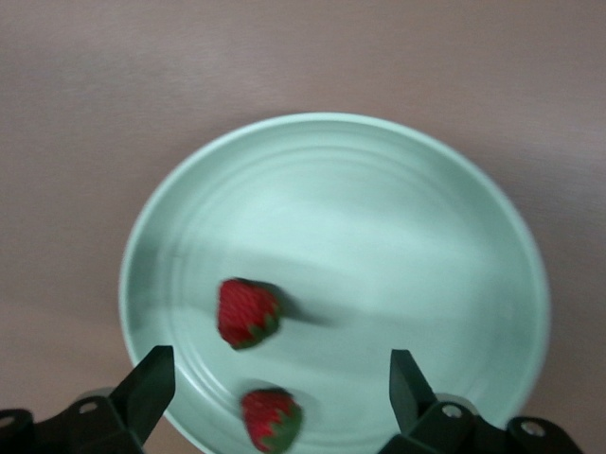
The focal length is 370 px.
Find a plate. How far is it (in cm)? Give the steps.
Position in the image: (378, 228)
Opposite edges: (119, 283), (546, 283)
Size in the image = 546 - 119 = 427 px
Physical size ≈ 19.4 cm
Depth = focal length * physical size / size in the image = 370 * 19.4 / 427 = 16.8 cm
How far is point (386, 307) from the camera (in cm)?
19.1
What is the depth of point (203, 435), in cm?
20.3
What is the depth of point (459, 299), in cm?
18.3
